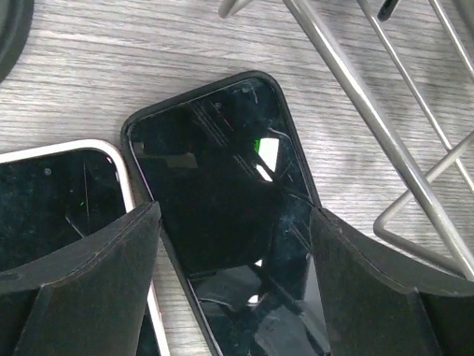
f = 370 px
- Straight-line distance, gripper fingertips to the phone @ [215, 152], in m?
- The fingertips are 0.031m from the phone @ [215, 152].
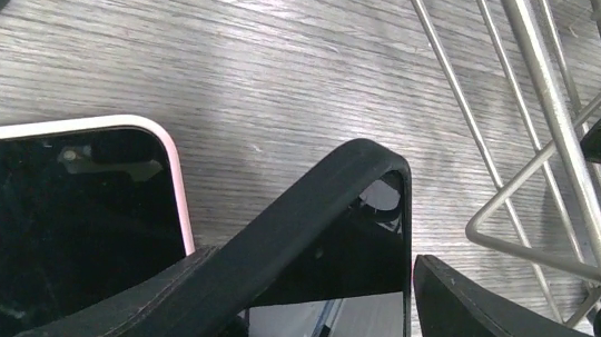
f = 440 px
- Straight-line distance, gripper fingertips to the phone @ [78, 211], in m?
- The fingertips are 0.075m from the phone @ [78, 211].
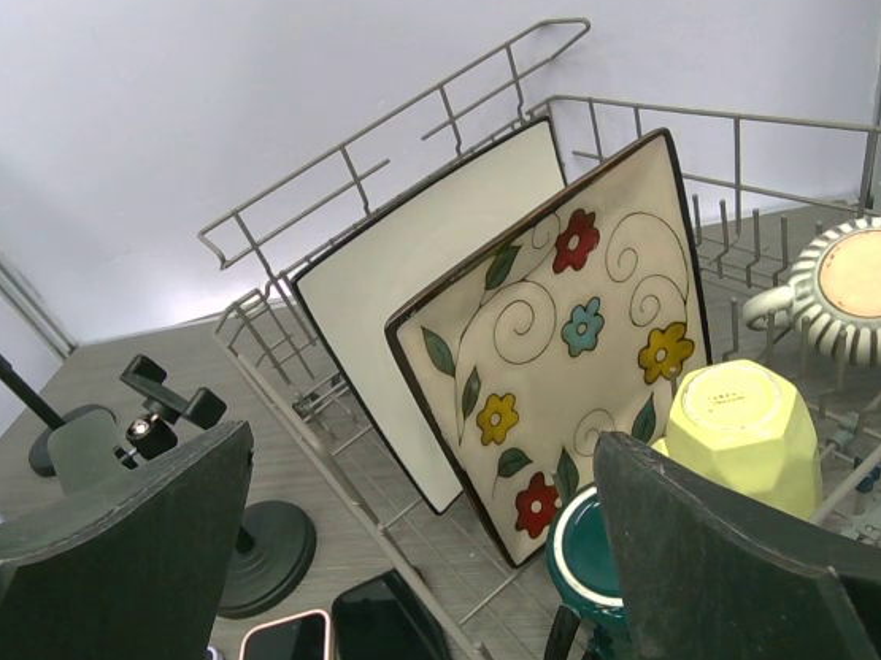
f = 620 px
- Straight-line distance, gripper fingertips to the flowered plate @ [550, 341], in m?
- The fingertips are 0.237m from the flowered plate @ [550, 341].
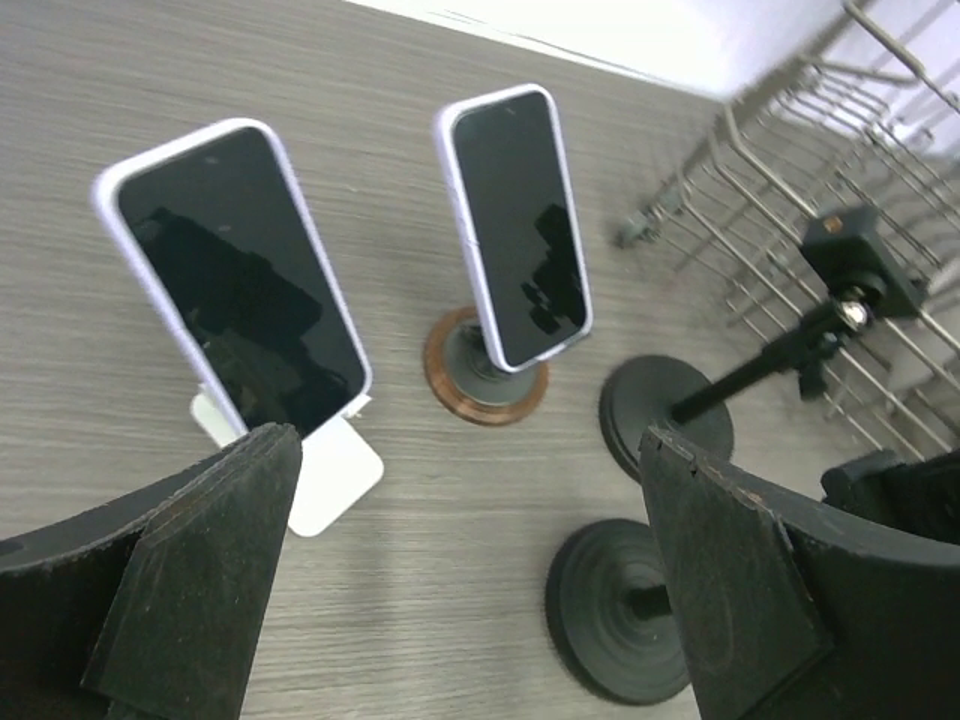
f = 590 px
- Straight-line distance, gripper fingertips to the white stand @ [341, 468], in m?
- The fingertips are 0.229m from the white stand @ [341, 468].
